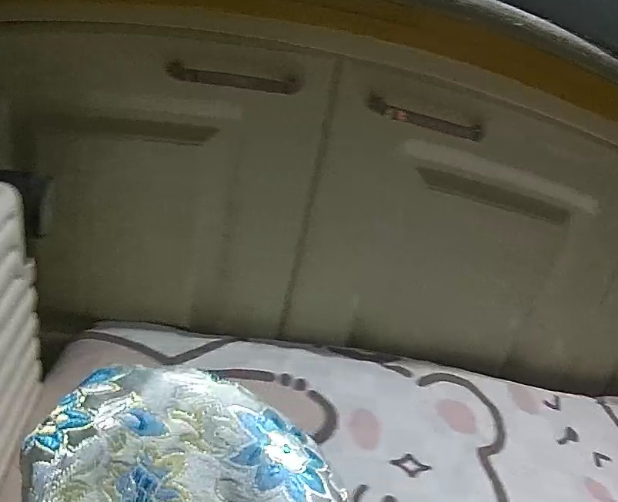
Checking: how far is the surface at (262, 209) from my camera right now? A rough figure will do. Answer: Roughly 0.50 m
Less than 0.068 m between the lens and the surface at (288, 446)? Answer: No
